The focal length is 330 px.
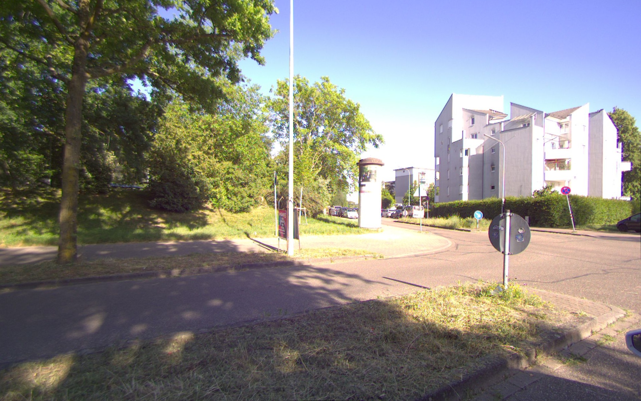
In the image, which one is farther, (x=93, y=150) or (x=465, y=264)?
(x=93, y=150)

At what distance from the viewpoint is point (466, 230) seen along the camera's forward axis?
21253 mm

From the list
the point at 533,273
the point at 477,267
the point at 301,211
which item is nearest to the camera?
the point at 533,273

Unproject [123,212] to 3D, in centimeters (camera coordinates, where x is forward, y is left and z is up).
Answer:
(1703, 1032, -44)

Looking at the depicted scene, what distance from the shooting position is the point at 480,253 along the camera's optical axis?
1127 cm

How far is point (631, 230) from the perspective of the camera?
852 inches

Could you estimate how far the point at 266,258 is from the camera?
8.98 m

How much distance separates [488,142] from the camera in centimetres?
5046

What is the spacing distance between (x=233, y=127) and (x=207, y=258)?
13.2m

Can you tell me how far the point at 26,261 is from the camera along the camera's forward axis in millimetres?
7136

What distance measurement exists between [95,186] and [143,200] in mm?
2529

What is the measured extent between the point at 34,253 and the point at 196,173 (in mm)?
10437

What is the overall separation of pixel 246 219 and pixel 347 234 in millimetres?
7055

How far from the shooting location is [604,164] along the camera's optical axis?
51.4 meters

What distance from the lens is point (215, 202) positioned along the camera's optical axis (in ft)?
69.6

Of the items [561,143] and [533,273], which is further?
[561,143]

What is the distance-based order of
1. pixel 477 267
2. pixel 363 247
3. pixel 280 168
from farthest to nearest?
pixel 280 168, pixel 363 247, pixel 477 267

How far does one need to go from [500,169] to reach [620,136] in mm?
36336

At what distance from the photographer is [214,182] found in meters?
22.2

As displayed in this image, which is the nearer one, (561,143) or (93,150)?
(93,150)

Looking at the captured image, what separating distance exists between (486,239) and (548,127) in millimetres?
50360

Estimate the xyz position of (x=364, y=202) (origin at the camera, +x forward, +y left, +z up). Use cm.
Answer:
(1922, -243, 4)

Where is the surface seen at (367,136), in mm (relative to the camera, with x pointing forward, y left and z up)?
(34481, -4638, 6647)
